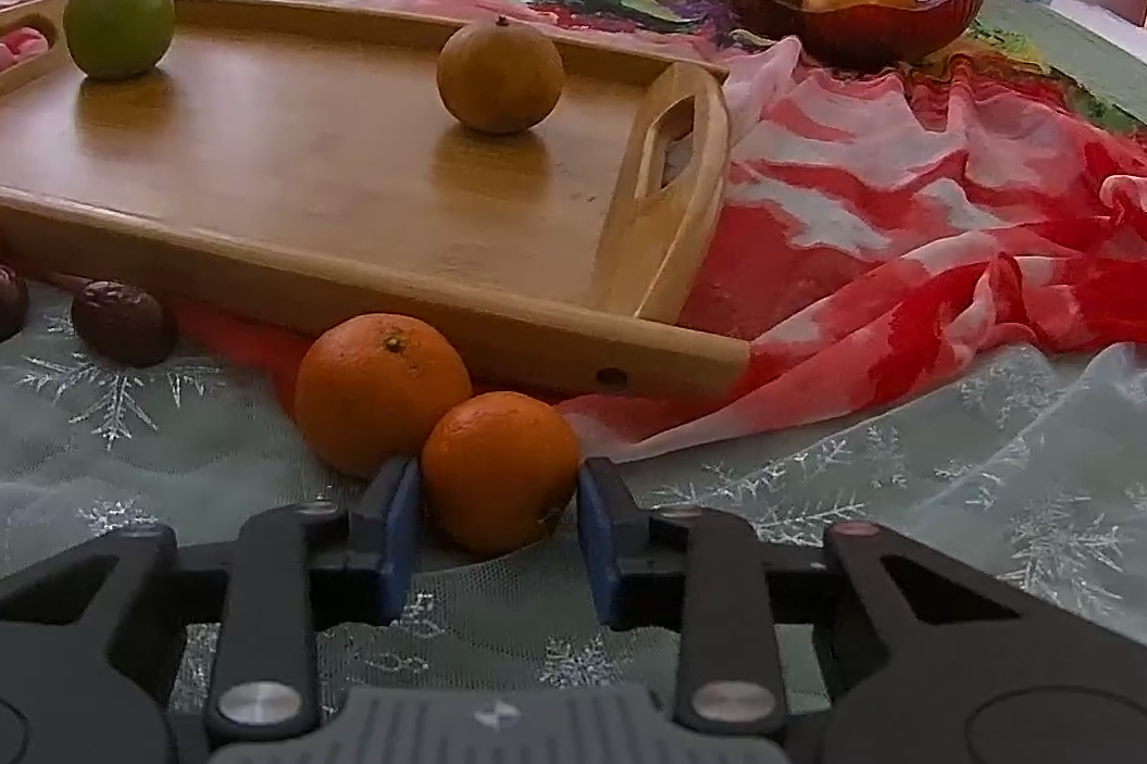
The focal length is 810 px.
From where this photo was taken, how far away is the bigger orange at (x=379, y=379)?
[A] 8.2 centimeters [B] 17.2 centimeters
B
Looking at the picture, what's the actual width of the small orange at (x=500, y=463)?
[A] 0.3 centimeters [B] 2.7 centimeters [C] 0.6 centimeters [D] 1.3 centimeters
B
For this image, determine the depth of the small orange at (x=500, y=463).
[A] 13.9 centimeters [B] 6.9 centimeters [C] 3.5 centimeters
A
